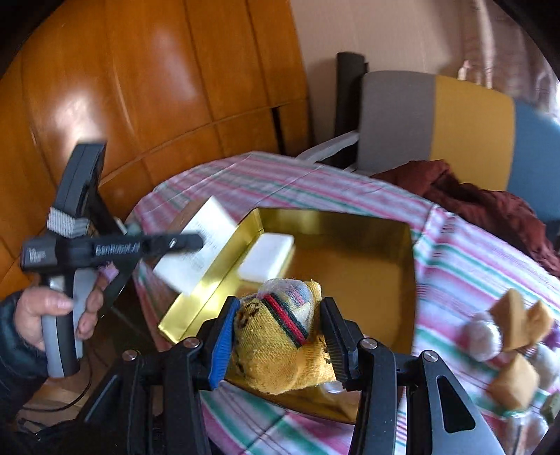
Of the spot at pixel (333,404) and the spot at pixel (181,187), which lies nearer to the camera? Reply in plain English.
Going with the spot at pixel (333,404).
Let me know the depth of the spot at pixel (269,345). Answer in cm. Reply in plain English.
Approximately 9.2 cm.
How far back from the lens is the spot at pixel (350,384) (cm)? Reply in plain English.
6.1 cm, roughly.
